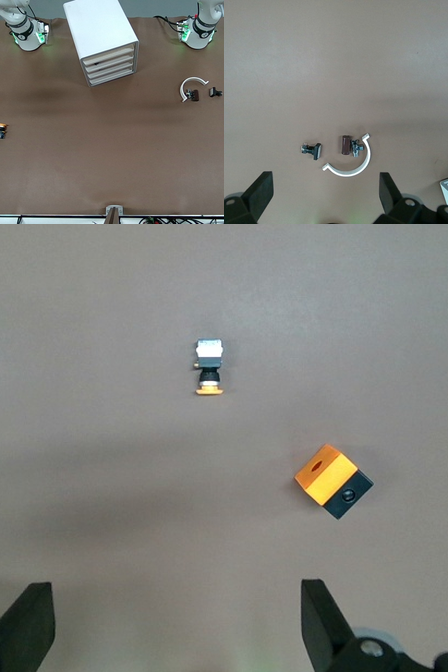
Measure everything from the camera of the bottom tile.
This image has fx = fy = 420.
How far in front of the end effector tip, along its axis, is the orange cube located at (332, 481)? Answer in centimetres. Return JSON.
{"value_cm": 40.4}
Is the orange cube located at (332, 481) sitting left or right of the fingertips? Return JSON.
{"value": "right"}
